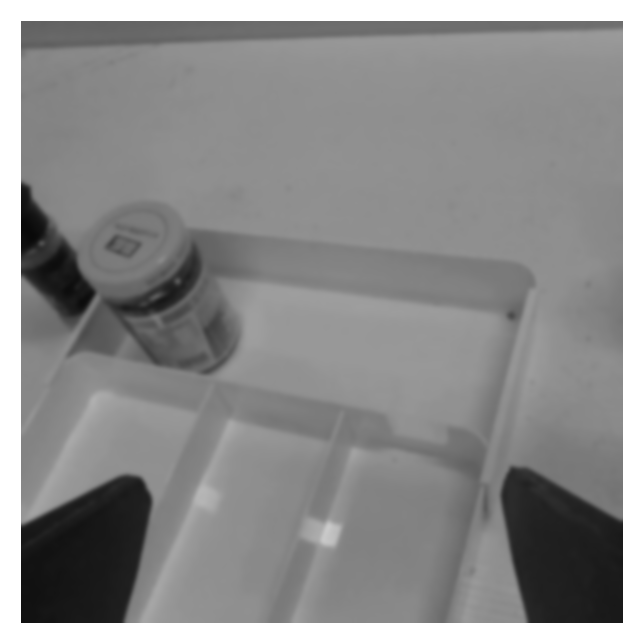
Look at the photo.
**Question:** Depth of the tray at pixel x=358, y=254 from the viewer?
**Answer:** about 38.2 centimeters

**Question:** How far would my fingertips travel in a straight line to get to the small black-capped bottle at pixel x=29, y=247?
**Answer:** about 32.1 centimeters

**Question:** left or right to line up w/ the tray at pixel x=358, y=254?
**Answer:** right

